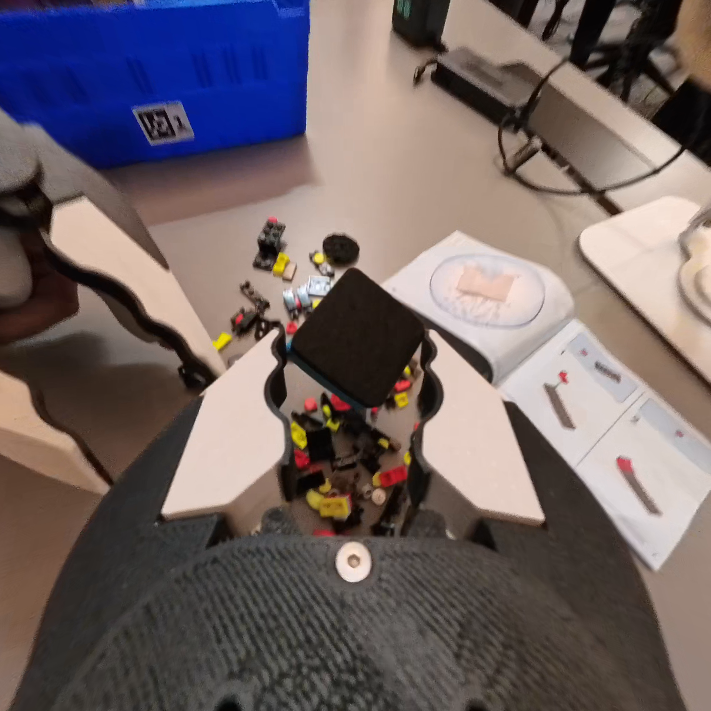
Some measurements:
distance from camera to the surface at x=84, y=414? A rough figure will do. 19 centimeters
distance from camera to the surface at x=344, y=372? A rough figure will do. 13 centimeters
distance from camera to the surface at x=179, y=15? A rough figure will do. 21 centimeters
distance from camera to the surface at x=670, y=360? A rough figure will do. 24 centimeters
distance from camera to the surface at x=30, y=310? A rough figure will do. 15 centimeters
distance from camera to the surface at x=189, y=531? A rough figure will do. 6 centimeters
